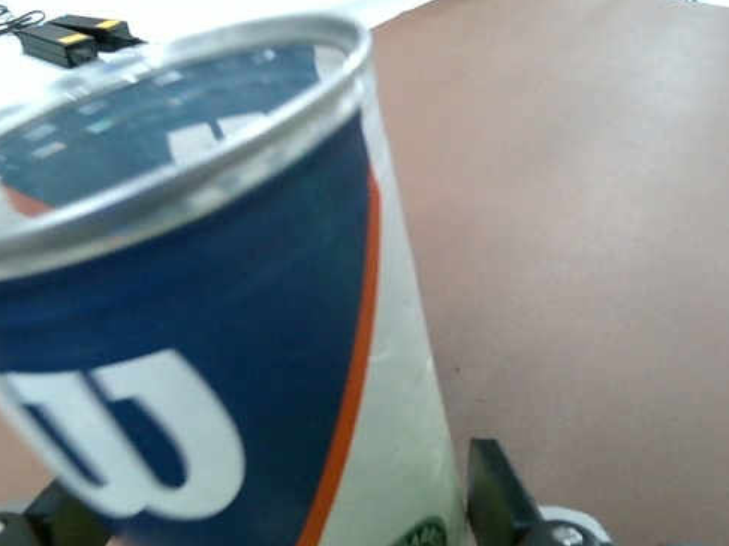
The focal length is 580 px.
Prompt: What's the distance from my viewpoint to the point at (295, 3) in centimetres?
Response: 94.7 cm

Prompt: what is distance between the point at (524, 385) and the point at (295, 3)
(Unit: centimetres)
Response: 83.5 cm

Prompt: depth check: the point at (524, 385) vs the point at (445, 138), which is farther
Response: the point at (445, 138)

